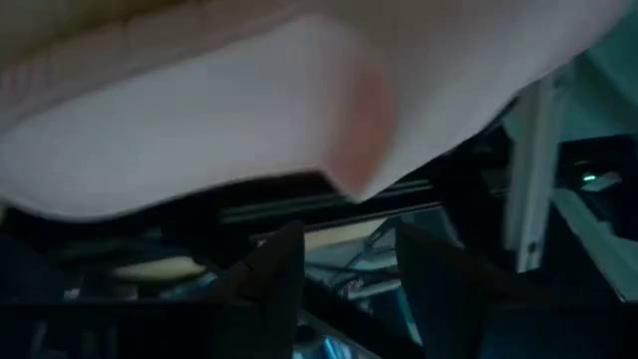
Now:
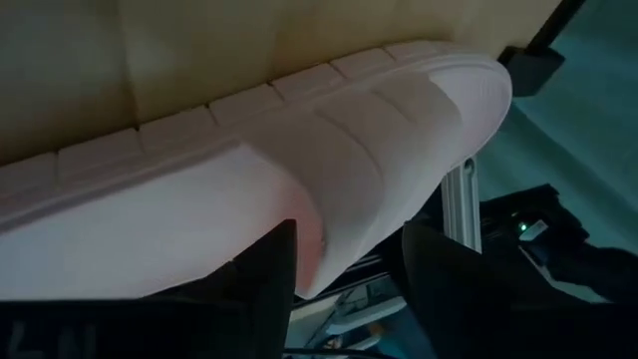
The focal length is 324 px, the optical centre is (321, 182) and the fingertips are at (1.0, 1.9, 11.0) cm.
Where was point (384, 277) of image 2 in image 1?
[431, 210]
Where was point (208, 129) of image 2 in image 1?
out of view
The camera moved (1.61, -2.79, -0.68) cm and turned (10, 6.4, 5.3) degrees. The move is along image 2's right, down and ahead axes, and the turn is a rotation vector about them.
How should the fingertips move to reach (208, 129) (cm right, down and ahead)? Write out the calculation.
Match in image 1: out of view, so can't triangulate
Depth by eye ≈ 10.3 cm
Right of the camera = (x - centre x) · depth / focal length = (208 - 321) · 10.3 / 324 = -3.6 cm
Down from the camera = (y - centre y) · depth / focal length = (129 - 182) · 10.3 / 324 = -1.7 cm
From the fingertips = (right, down, depth) - fingertips = (-3.6, -1.7, 10.3) - (1.0, 1.9, 11.0) = (-4.6, -3.6, -0.7) cm
Between the fingers? no
